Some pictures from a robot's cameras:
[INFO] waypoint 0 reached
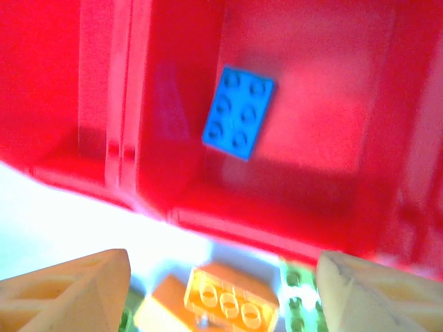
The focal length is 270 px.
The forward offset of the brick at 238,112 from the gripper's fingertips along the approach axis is 9 cm.
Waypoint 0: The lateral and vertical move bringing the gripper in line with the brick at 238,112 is 1 cm to the right and 3 cm up.
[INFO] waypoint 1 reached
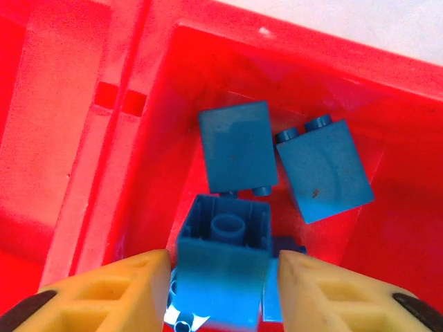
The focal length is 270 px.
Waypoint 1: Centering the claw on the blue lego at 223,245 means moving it 0 cm to the left and 1 cm up.
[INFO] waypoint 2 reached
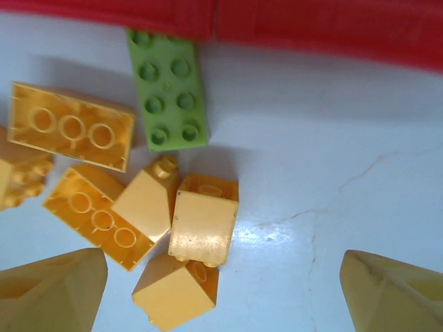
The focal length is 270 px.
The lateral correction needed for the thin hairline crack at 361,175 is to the right.
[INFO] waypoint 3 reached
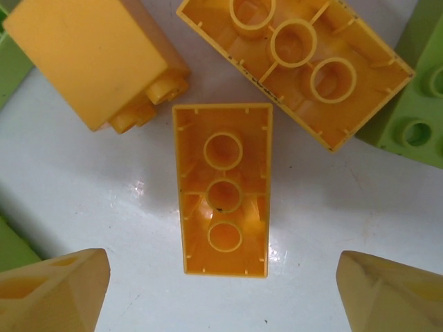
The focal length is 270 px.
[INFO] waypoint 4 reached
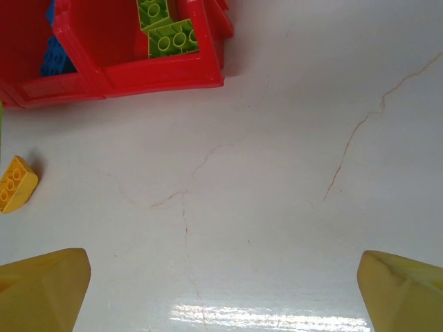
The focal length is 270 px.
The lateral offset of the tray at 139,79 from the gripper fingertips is 7 cm to the left.
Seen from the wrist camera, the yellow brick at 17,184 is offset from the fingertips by 24 cm to the left.
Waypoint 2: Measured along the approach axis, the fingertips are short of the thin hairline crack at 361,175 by 7 cm.
